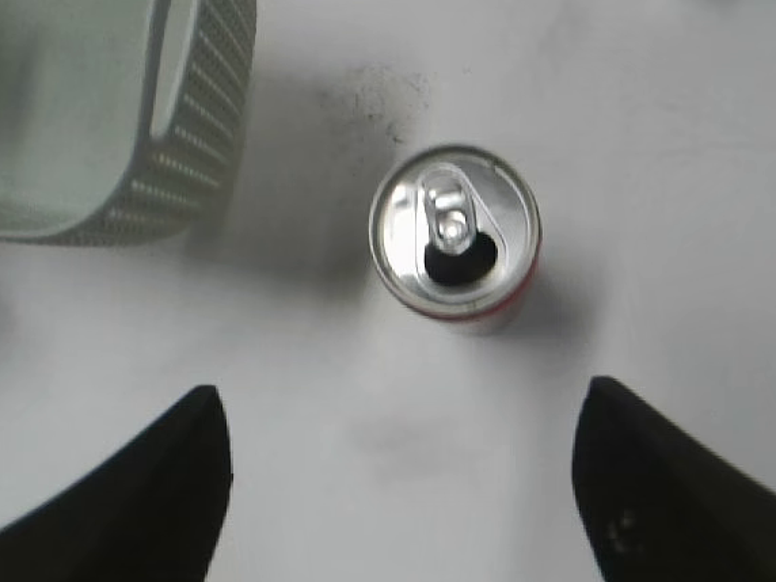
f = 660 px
### How far is the fingertip position from the can near 453,229? Give it in m. A rough figure will do. Format: JSON
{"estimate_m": 0.09}

